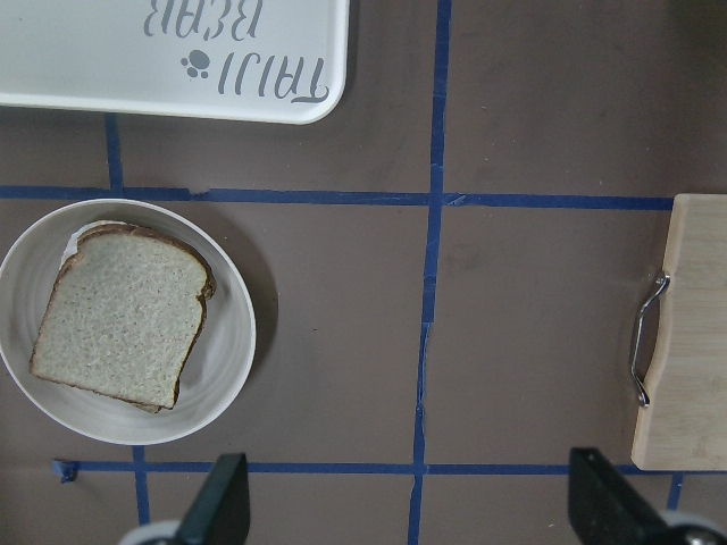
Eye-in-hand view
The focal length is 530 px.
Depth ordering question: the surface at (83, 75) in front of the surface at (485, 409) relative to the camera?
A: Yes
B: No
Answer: A
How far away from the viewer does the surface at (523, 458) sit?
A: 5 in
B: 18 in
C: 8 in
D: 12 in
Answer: B
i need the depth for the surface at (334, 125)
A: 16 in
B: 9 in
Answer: A
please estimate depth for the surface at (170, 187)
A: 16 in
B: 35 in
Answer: A
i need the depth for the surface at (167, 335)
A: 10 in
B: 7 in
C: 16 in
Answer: C
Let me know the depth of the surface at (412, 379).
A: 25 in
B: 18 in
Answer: B
